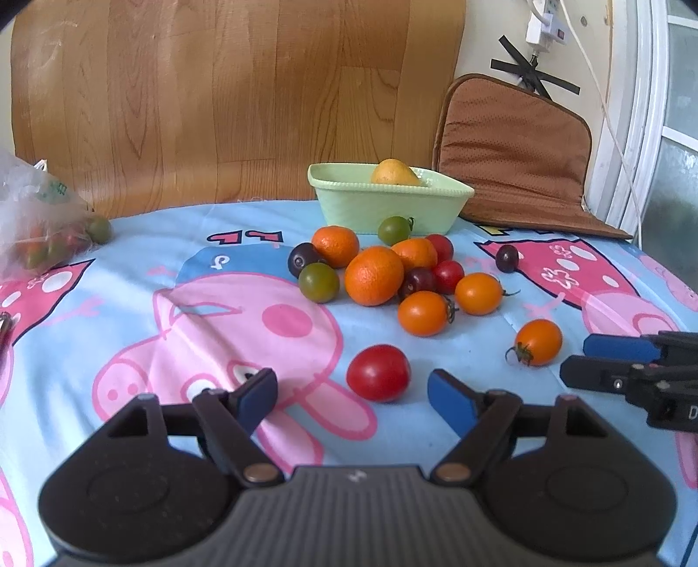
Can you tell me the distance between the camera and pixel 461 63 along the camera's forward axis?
1.279ft

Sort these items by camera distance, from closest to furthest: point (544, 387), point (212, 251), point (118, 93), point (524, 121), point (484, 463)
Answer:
point (484, 463), point (544, 387), point (212, 251), point (118, 93), point (524, 121)

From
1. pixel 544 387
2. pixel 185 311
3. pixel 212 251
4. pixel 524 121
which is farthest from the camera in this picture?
pixel 524 121

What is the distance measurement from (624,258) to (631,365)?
0.352 m

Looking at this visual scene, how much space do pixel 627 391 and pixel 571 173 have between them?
585 mm

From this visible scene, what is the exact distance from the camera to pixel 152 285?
0.704 ft

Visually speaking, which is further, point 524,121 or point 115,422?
point 524,121

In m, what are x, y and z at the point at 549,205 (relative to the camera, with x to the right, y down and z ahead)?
(0.349, -0.172, 0.498)

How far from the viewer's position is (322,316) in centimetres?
20.4

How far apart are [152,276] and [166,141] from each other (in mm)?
277

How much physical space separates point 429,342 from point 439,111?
0.411 m

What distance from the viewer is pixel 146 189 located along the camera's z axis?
394 millimetres

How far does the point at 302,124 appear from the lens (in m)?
0.410

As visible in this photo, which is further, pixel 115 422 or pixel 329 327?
pixel 329 327

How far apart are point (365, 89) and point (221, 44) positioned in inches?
8.55

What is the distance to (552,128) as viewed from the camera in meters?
0.456

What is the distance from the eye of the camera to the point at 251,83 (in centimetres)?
35.2

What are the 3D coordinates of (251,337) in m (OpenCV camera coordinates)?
(-0.062, 0.022, 0.183)

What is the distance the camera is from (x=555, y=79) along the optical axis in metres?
0.415

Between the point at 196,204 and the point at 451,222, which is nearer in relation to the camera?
the point at 451,222

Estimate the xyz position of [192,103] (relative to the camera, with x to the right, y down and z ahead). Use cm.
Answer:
(-22.9, -27.3, 34.8)

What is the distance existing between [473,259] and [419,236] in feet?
0.215

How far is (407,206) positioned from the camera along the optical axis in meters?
0.298
